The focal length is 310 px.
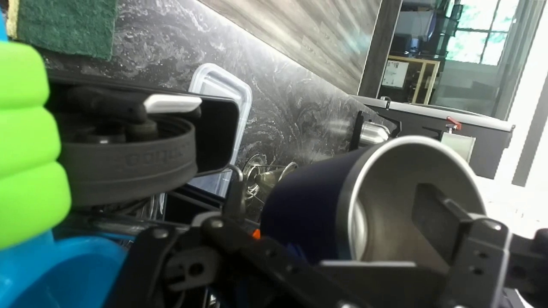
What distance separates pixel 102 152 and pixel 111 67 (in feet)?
0.864

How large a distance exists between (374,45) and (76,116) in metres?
5.098

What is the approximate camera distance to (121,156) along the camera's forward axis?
115 millimetres

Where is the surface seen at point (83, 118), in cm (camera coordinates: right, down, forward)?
(-9.2, -1.8, 15.3)

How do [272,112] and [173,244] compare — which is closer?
[173,244]

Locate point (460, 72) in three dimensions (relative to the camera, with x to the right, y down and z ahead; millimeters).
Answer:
(2767, -1224, 4649)

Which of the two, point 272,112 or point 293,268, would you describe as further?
point 272,112

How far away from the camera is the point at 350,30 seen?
3.695 metres

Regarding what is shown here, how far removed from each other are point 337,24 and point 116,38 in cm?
330.4

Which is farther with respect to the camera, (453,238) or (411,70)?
(411,70)

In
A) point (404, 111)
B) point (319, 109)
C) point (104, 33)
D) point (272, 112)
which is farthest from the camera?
point (404, 111)

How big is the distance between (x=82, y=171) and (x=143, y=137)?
2.7 cm

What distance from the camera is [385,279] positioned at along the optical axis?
0.295 feet

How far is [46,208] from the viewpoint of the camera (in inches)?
3.72

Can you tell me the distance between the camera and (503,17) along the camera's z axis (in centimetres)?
432.8

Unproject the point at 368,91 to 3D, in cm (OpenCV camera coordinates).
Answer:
(146.2, -98.7, 484.9)

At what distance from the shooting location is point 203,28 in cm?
43.5

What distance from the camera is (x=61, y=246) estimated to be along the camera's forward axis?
0.365 ft

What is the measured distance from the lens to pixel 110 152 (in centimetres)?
11.3

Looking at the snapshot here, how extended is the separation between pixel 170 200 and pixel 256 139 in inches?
13.17

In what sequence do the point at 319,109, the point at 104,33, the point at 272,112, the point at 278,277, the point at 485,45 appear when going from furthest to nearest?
the point at 485,45 → the point at 319,109 → the point at 272,112 → the point at 104,33 → the point at 278,277

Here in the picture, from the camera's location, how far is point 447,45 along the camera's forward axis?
4.667 meters

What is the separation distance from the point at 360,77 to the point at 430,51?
1.162 m
